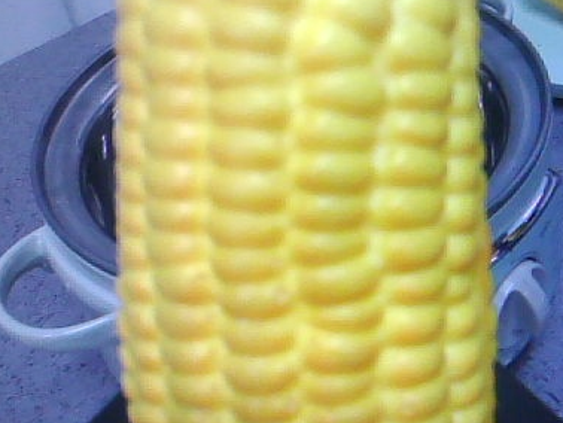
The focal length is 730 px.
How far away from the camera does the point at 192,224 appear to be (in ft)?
0.255

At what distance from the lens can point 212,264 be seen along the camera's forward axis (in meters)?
0.078

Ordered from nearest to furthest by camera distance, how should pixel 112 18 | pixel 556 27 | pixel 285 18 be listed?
pixel 285 18
pixel 556 27
pixel 112 18

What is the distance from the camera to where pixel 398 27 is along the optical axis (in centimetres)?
7.5

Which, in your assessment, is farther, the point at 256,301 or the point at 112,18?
the point at 112,18

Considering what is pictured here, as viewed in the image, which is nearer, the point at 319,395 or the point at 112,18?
the point at 319,395

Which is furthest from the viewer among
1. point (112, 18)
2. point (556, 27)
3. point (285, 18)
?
point (112, 18)

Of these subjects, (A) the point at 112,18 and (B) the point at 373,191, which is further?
(A) the point at 112,18

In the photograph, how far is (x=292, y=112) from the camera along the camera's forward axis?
0.241 feet

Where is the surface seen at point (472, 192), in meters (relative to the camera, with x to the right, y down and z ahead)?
(0.022, -0.002, 0.083)

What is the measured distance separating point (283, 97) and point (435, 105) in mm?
17

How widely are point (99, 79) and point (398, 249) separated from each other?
0.337 metres

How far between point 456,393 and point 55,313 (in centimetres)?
40.3

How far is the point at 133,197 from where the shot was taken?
0.082 meters

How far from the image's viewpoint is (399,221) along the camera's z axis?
0.077m

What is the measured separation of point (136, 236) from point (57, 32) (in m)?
0.682

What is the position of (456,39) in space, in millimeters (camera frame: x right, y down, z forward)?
(19, -19, 80)

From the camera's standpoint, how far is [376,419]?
3.10 inches

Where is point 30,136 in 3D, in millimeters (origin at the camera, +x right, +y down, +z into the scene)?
(-199, -60, 595)

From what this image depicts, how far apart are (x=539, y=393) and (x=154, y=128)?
333 mm

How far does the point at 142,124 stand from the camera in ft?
0.261

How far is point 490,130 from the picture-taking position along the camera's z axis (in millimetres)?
341

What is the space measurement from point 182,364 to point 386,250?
1.00 inches
